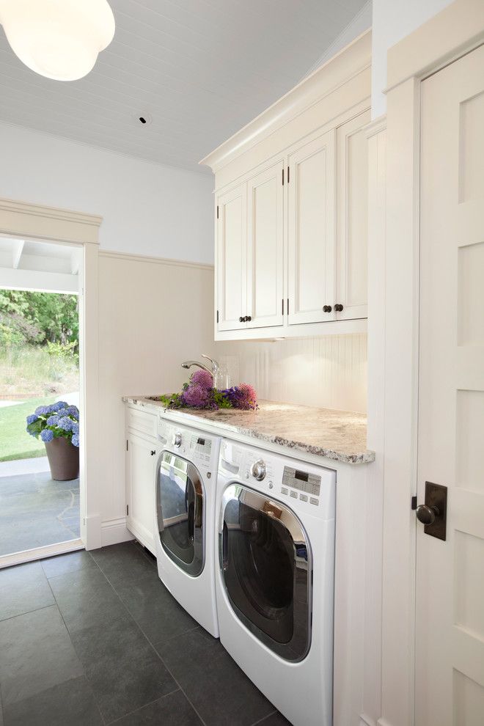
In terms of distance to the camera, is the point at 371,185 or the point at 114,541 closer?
the point at 371,185

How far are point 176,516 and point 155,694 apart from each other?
28.3 inches

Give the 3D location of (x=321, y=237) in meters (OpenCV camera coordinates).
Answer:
(0.35, -0.55, 1.79)

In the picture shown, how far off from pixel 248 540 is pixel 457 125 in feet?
4.86

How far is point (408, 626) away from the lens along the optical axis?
1172 mm

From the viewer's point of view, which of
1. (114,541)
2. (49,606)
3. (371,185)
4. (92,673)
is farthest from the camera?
(114,541)

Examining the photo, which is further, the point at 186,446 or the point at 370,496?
the point at 186,446

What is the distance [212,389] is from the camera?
2.32 m

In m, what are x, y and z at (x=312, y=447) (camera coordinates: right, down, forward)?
(0.23, 0.27, 1.31)

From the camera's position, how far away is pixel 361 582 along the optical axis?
124 cm

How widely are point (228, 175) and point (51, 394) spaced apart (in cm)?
375

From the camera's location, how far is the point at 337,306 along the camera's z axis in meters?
1.71

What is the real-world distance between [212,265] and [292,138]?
56.2 inches

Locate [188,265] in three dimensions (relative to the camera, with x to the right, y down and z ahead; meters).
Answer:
(-0.41, -0.75, 3.16)

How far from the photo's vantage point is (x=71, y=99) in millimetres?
2357

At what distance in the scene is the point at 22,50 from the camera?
3.89ft

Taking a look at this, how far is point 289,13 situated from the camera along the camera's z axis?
189cm

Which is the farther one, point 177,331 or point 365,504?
point 177,331

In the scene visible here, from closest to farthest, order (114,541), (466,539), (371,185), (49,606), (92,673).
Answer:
(466,539)
(371,185)
(92,673)
(49,606)
(114,541)

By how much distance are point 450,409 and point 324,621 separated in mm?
756

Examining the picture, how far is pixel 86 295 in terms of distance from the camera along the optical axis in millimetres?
2730

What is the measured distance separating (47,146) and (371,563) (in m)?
2.89

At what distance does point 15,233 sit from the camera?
254 cm
